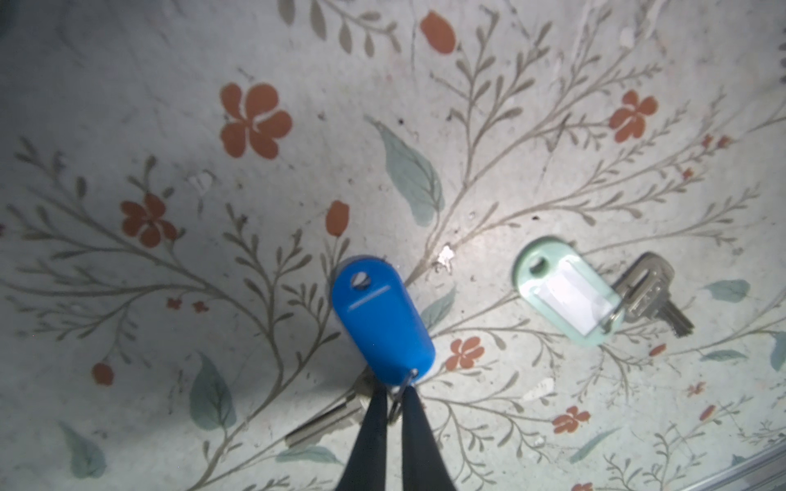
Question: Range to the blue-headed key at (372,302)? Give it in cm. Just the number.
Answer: 8.5

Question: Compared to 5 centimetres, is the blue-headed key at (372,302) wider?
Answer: No

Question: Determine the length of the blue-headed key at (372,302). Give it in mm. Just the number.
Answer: 41

